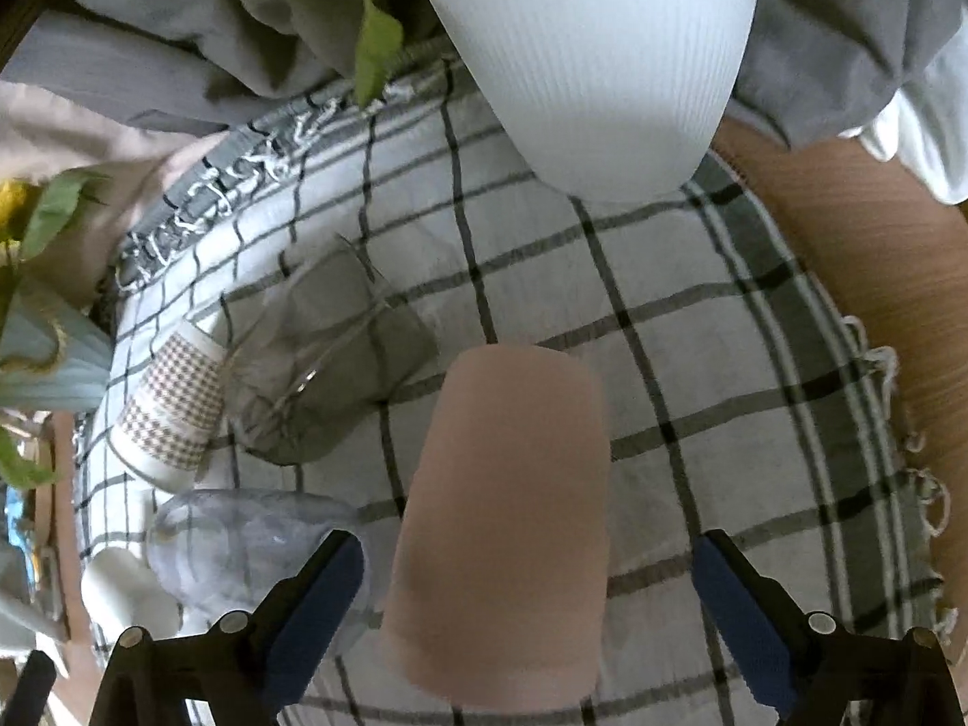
1. Suppose someone pokes the checked cloth near (724, 384) so it slides left in the picture; does it go away from the centre or toward the centre of the frame?
Toward the centre
2. Would a small pan to the right move the checked cloth near (724, 384) closer to the edge of the picture?
No
